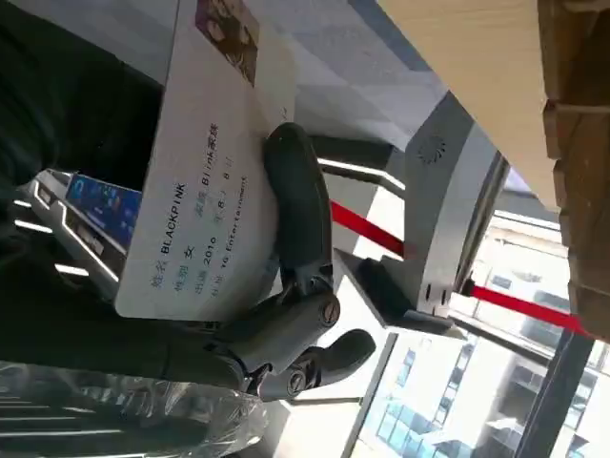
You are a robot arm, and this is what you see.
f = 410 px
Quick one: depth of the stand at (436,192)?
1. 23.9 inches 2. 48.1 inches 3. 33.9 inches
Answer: 2. 48.1 inches
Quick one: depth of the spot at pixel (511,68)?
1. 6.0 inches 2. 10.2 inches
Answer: 2. 10.2 inches
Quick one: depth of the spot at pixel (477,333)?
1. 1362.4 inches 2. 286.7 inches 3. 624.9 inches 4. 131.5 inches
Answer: 4. 131.5 inches
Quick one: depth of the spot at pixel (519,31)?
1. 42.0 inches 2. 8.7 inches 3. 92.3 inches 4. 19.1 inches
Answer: 2. 8.7 inches
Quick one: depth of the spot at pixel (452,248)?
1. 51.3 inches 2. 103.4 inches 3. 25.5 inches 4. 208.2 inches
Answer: 1. 51.3 inches
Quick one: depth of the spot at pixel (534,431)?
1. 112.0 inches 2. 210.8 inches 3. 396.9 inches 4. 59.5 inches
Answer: 1. 112.0 inches
